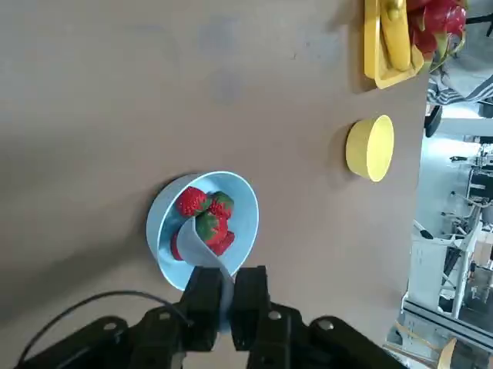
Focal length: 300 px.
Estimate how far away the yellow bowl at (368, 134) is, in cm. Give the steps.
Actual span ≈ 10.2 cm
Edges: (370, 119), (370, 179)
Apparent span = 179 − 119 = 60 px
Depth = focal length × actual span ÷ apparent span = 300 × 10.2 ÷ 60 = 51.0 cm
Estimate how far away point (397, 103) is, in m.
0.664
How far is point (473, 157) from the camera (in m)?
5.686
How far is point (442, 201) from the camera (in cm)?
491.2
